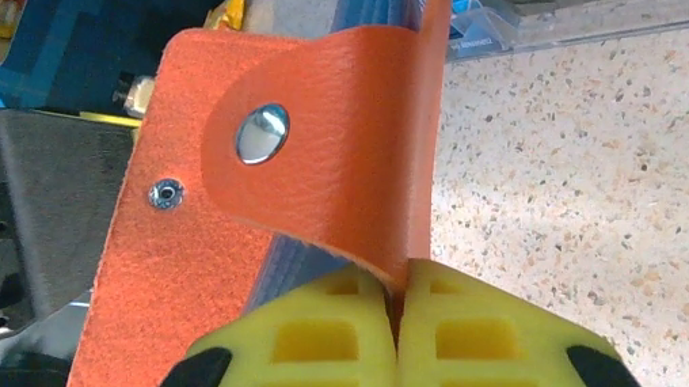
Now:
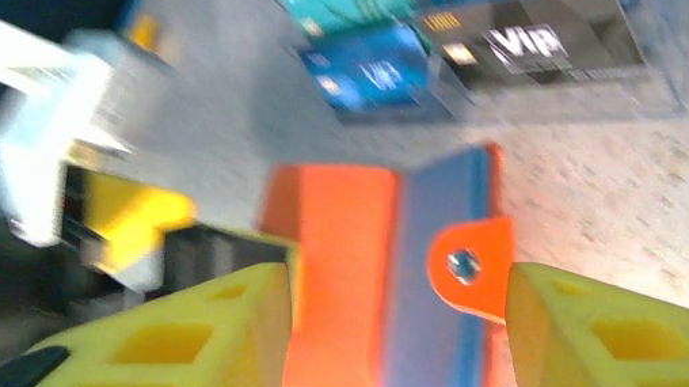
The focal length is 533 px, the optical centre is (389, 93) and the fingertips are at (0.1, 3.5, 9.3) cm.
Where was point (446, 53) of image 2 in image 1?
out of view
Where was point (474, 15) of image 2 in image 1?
out of view
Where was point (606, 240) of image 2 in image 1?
[665, 171]
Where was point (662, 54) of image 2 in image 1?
out of view
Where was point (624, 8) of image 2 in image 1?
out of view
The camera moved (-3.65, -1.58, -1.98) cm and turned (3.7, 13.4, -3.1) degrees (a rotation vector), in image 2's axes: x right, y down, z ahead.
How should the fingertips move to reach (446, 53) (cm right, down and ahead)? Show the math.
Match in image 1: out of view, so can't triangulate
Depth by eye ≈ 24.3 cm
Right of the camera = (x - centre x) * depth / focal length = (446 - 389) * 24.3 / 533 = 2.6 cm
Down from the camera = (y - centre y) * depth / focal length = (53 - 93) * 24.3 / 533 = -1.8 cm
From the fingertips = (right, down, depth) - fingertips = (2.6, -1.8, 24.3) - (0.1, 3.5, 9.3) = (2.5, -5.3, 15.0) cm
Between the fingers? no
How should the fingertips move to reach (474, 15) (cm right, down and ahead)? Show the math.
Match in image 1: out of view, so can't triangulate
Depth by eye ≈ 21.6 cm
Right of the camera = (x - centre x) * depth / focal length = (474 - 389) * 21.6 / 533 = 3.4 cm
Down from the camera = (y - centre y) * depth / focal length = (15 - 93) * 21.6 / 533 = -3.2 cm
From the fingertips = (right, down, depth) - fingertips = (3.4, -3.2, 21.6) - (0.1, 3.5, 9.3) = (3.3, -6.7, 12.3) cm
Between the fingers? no
